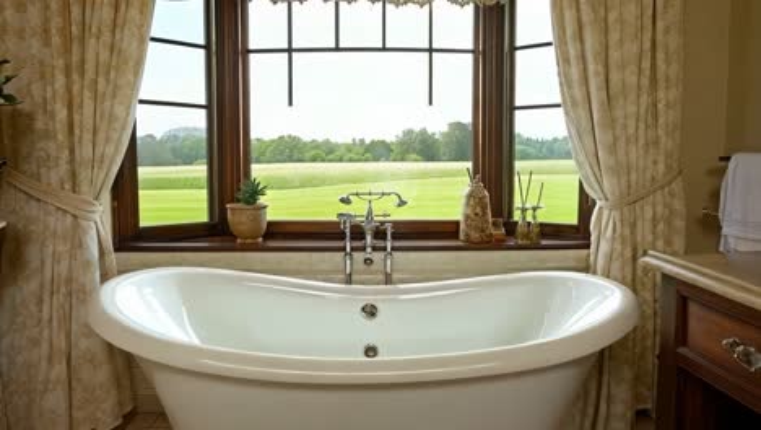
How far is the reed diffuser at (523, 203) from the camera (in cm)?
261.7
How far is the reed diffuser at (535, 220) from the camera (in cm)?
261.1
